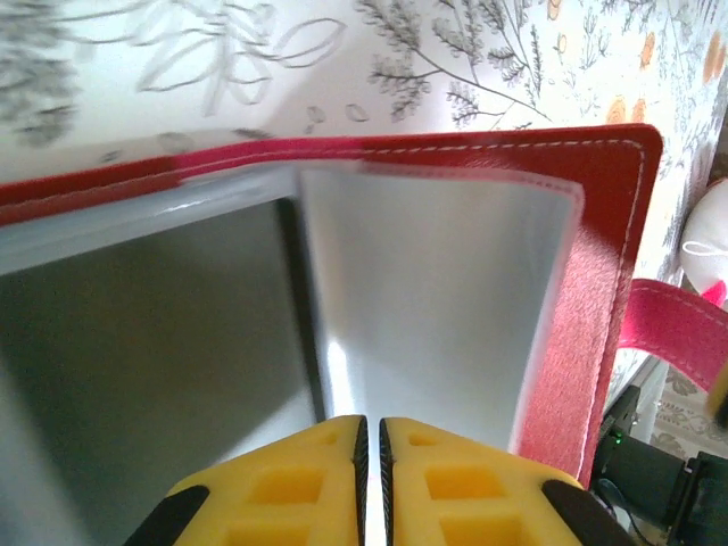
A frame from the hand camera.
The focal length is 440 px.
Query: Depth check: is the point at column 684, row 44 in front of the dark grey credit card located at column 148, row 341 from the camera's point of view? (yes/no)
Result: No
Query: Checking: how far is the point at column 639, row 380 from my camera right now, in mm?
Result: 494 millimetres
Query: the point at column 240, row 191 or the point at column 329, row 284 nearer to camera
Result: The point at column 240, row 191
Query: How far away does the point at column 143, row 61 sit from the point where this was shot, in mm?
Result: 77 millimetres
Query: Work out how far the point at column 145, row 130 is from the point at column 329, row 284. [mm]
Result: 55 millimetres
Query: Next, the distance between the point at column 143, row 61 and the dark grey credit card located at column 148, row 341. [mm]
Result: 51 millimetres
Query: Has the point at column 145, row 130 got more than 35 millimetres of space between it and the camera? (yes/no)
Result: Yes
